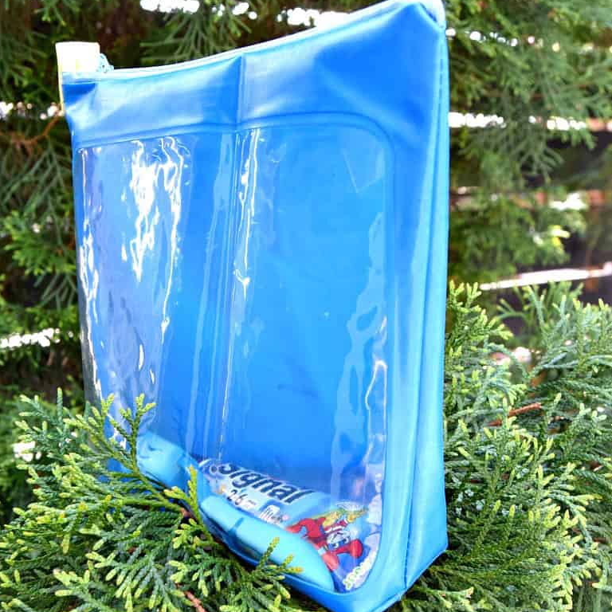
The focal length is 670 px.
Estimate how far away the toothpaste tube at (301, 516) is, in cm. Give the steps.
Opposite edges: (198, 471), (381, 510)
Actual span ≈ 9.8 cm
Span in the image = √((381 - 198)² + (510 - 471)²) = 187 px
Depth = focal length × actual span / span in the image = 670 × 9.8 / 187 = 35.1 cm
